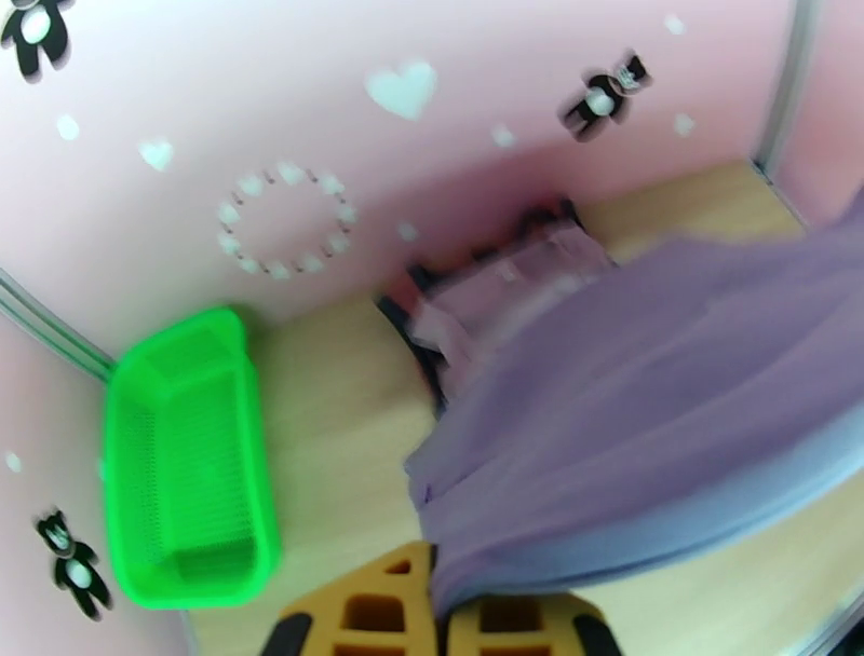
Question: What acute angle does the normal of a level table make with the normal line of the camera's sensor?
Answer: 31 deg

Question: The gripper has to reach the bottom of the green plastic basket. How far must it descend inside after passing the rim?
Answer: 3 inches

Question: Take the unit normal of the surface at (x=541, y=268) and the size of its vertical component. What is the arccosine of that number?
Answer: 4 deg

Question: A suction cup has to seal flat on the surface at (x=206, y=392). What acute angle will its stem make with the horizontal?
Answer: 88 deg

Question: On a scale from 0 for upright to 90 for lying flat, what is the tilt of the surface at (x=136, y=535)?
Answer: 10 deg

